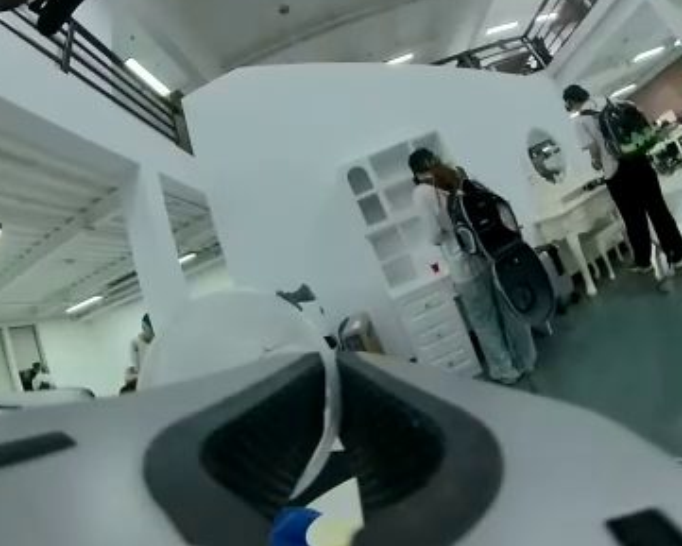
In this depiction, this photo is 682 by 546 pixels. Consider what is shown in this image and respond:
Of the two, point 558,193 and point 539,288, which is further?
point 558,193

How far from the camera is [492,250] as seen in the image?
1.407 metres

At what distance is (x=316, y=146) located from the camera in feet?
7.999

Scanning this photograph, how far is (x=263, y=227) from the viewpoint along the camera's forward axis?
2527 millimetres

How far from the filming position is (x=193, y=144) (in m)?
2.584

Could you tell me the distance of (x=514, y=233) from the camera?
4.543 feet

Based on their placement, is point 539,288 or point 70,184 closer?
point 539,288

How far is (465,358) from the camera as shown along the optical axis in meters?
1.883

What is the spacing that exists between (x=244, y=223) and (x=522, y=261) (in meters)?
2.239

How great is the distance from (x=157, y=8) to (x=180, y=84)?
1.982 meters

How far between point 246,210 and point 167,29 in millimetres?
3151

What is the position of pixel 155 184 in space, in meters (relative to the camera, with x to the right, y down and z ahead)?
(-1.401, -0.618, 1.820)

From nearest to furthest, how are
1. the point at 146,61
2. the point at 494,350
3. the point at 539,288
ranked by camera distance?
the point at 539,288 → the point at 494,350 → the point at 146,61

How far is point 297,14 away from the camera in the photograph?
3.964m

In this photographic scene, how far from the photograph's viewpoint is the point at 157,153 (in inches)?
76.64

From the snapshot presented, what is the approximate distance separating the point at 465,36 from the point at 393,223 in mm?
6182

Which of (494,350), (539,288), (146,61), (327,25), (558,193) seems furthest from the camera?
(327,25)

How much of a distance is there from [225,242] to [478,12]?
690.7 cm

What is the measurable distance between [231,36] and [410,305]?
219.74 inches

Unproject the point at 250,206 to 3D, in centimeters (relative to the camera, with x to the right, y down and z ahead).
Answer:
(-85.6, -60.5, 253.5)

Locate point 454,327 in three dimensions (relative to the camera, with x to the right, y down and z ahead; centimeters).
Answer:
(75.7, 38.4, 187.8)

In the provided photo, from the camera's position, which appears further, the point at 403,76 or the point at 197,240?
the point at 197,240

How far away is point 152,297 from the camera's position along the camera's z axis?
167.3 cm
